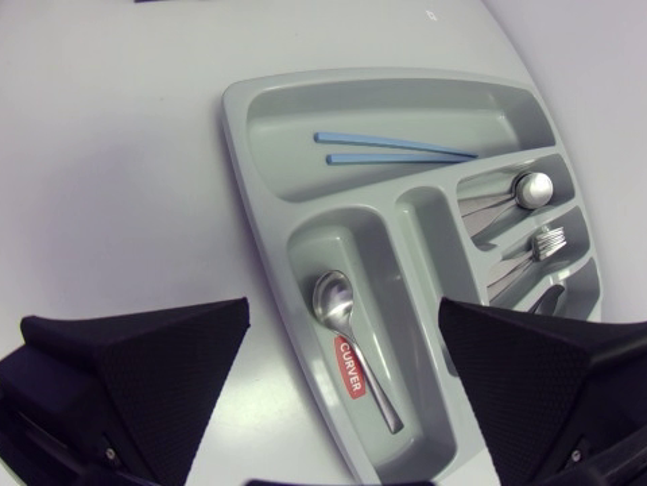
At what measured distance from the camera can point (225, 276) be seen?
169 millimetres

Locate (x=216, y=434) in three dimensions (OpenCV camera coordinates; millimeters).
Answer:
(-65, 112, 147)

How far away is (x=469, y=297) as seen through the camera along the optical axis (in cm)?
18.8

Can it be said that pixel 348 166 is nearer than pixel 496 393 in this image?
No

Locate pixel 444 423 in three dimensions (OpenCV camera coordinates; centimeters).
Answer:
(7.7, 12.1, 16.7)

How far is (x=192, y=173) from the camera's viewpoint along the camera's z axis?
0.172 m

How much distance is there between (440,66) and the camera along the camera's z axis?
11.55 inches

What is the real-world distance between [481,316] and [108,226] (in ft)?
0.608

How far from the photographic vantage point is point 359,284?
194 millimetres

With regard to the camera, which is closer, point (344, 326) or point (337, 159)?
point (344, 326)

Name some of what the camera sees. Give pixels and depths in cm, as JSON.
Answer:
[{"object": "red-tagged handle", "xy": [330, 300], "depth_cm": 17.6}]

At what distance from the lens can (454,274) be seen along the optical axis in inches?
7.62

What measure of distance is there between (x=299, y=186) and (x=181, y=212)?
0.077 m

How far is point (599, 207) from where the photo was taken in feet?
1.281

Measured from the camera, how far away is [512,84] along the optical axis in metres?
0.255

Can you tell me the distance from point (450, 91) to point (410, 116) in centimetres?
4.5

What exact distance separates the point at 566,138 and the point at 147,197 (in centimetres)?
63.8

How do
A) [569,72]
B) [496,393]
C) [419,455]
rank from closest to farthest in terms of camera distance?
1. [496,393]
2. [419,455]
3. [569,72]
